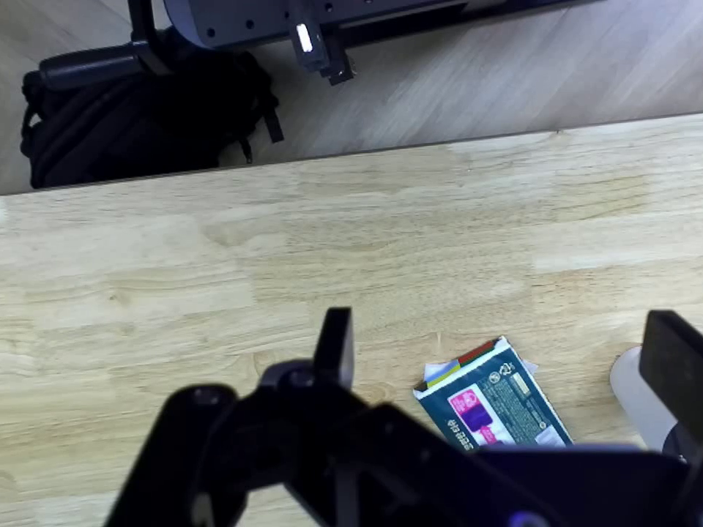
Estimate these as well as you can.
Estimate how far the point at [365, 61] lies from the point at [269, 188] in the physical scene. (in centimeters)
About 85.9 cm.
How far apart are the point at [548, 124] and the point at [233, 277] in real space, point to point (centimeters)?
About 100.8 cm.
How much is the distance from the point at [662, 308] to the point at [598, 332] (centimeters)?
About 6.9 cm.
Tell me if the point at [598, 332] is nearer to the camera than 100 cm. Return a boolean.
True
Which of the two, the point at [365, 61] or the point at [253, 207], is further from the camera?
The point at [365, 61].
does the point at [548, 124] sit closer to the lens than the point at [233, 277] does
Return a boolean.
False
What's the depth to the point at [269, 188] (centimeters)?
About 52.2 cm.
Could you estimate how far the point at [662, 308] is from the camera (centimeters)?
About 53.0 cm.
